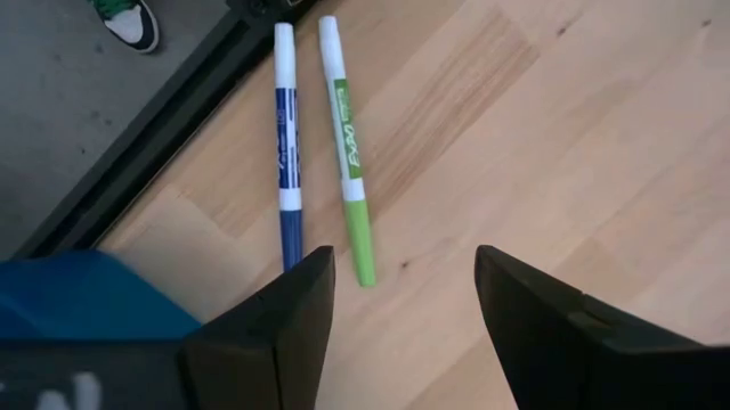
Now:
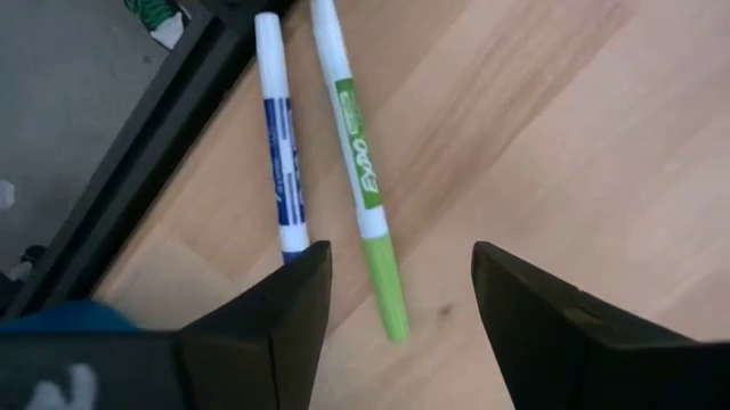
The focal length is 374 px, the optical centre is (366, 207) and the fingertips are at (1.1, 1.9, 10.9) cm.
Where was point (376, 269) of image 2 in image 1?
[355, 226]
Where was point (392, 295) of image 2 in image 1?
[365, 248]
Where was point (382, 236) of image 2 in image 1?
[360, 201]
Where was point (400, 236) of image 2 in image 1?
[374, 203]
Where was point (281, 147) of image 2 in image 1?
[287, 126]
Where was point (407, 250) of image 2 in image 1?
[378, 214]
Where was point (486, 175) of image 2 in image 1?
[440, 160]
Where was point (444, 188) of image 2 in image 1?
[409, 167]
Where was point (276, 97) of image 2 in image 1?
[287, 87]
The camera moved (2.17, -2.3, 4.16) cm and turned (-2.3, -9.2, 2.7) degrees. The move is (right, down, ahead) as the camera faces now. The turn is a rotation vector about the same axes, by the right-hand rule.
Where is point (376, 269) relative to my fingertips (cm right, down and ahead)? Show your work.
In image 1: (355, 226)
Lens distortion: small
With the camera's turn undone = (355, 226) rotated by (2.3, 9.2, -2.7) degrees = (416, 210)
Shift in y = 210 - 269 = -59 px
Pixels from centre = 210 - 207 = 3 px
Depth = (focal length * move down - pixels from centre * move ahead) / shift = (374 * (-2.3) - 3 * 4.16) / (-59) = (-860.2 - 12.48) / (-59) = -872.68 / (-59) = 14.8 cm
Right of the camera = (x - centre x) * depth / focal length = (376 - 366) * 14.8 / 374 = 0.4 cm
Down from the camera = (y - centre y) * depth / focal length = (269 - 207) * 14.8 / 374 = 2.5 cm
From the fingertips = (right, down, depth) - fingertips = (0.4, 2.5, 14.8) - (1.1, 1.9, 10.9) = (-0.7, 0.6, 3.9) cm
If I closed now, would that point be between the fingertips? no
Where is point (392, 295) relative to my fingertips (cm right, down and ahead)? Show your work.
In image 1: (365, 248)
Lens distortion: small
With the camera's turn undone = (365, 248) rotated by (2.3, 9.2, -2.7) degrees = (427, 232)
Shift in y = 232 - 295 = -63 px
Pixels from centre = 232 - 207 = 25 px
Depth = (focal length * move down - pixels from centre * move ahead) / shift = (374 * (-2.3) - 25 * 4.16) / (-63) = (-860.2 - 104) / (-63) = -964.2 / (-63) = 15.3 cm
Right of the camera = (x - centre x) * depth / focal length = (392 - 366) * 15.3 / 374 = 1.1 cm
Down from the camera = (y - centre y) * depth / focal length = (295 - 207) * 15.3 / 374 = 3.6 cm
From the fingertips = (right, down, depth) - fingertips = (1.1, 3.6, 15.3) - (1.1, 1.9, 10.9) = (0.0, 1.7, 4.4) cm
If I closed now, would that point be between the fingertips? no
